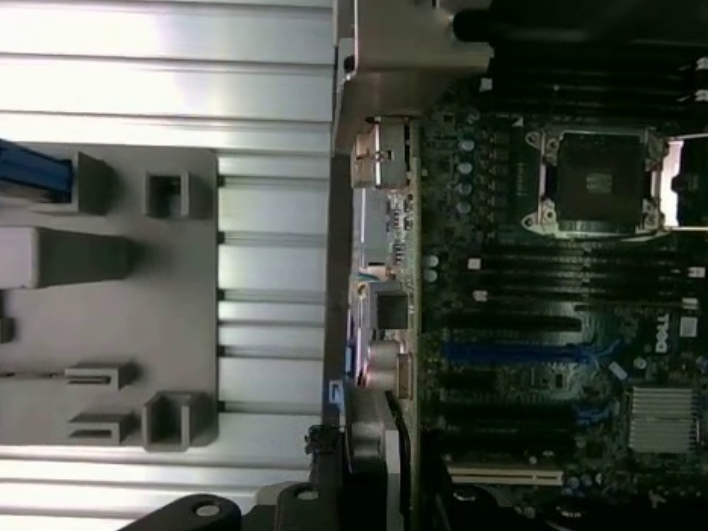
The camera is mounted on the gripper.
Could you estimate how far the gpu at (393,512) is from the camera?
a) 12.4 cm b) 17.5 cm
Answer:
a
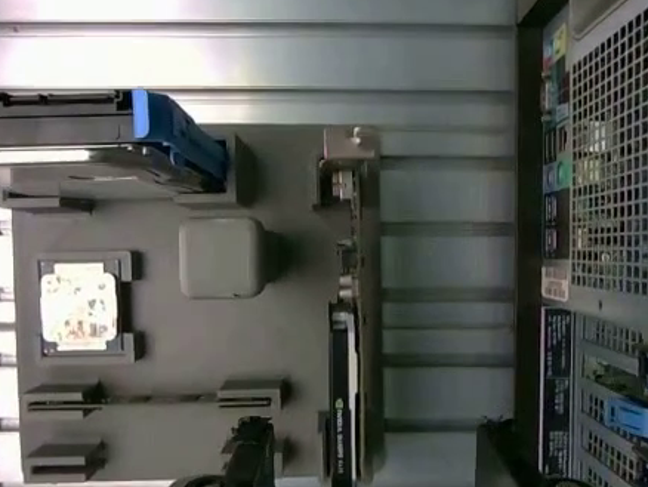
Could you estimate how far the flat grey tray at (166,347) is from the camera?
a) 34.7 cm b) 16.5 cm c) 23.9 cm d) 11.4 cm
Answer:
a
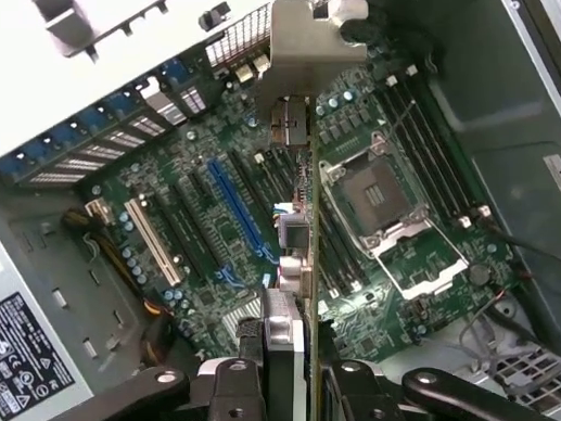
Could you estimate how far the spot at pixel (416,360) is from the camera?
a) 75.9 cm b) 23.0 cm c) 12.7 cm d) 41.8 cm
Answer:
d
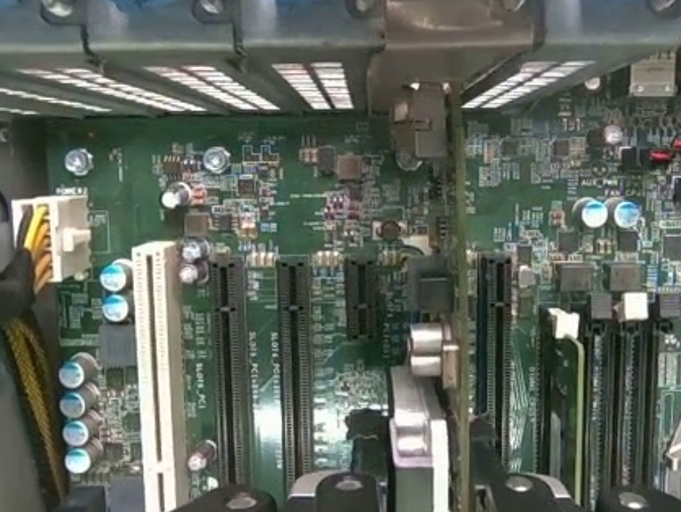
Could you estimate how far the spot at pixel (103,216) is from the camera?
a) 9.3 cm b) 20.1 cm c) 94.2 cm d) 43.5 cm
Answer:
b
